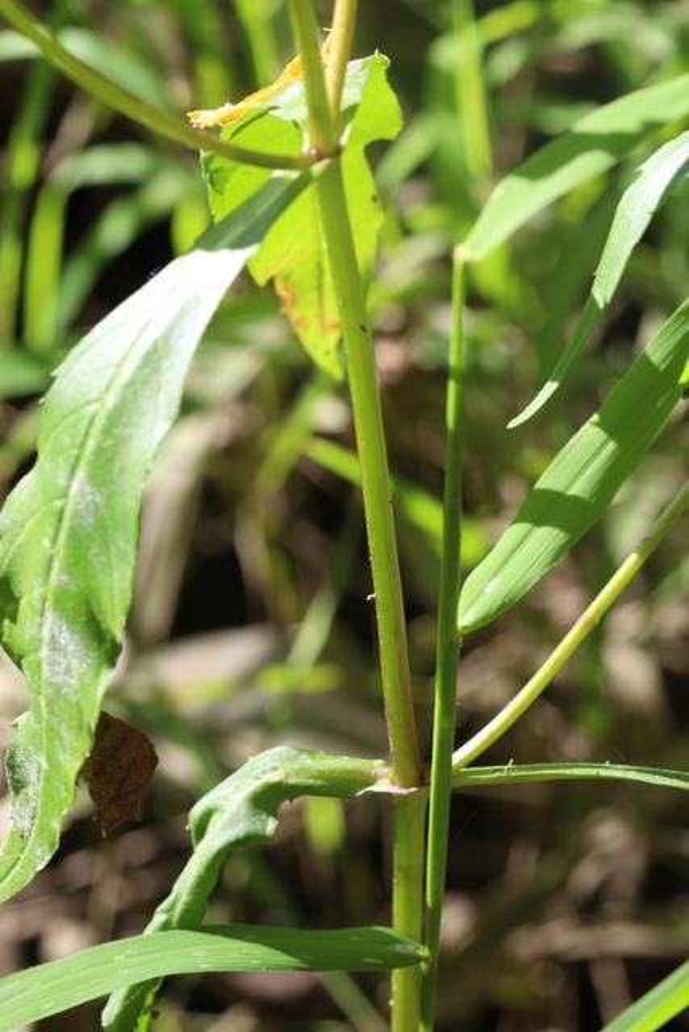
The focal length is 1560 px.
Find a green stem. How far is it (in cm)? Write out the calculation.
Pixel: (370, 473)
Opposite edges: (336, 158), (409, 787)
Size in the image = sqrt((409 - 336)^2 + (787 - 158)^2) = 633 px
True size ≈ 8.3 cm
Depth = focal length * true size / size in the image = 1560 * 8.3 / 633 = 20.5 cm
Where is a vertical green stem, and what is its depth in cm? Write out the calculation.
Pixel: (447, 647)
Opposite edges: (428, 1027), (460, 260)
Size in the image = sqrt((460 - 428)^2 + (1027 - 260)^2) = 768 px
True size ≈ 10.2 cm
Depth = focal length * true size / size in the image = 1560 * 10.2 / 768 = 20.7 cm
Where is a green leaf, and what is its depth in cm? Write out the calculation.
Pixel: (302, 220)
Opposite edges: (309, 352), (350, 62)
Size in the image = sqrt((350 - 309)^2 + (352 - 62)^2) = 293 px
True size ≈ 4.4 cm
Depth = focal length * true size / size in the image = 1560 * 4.4 / 293 = 23.4 cm
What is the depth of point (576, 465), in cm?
21.2
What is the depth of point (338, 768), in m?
0.217
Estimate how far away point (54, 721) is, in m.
0.185
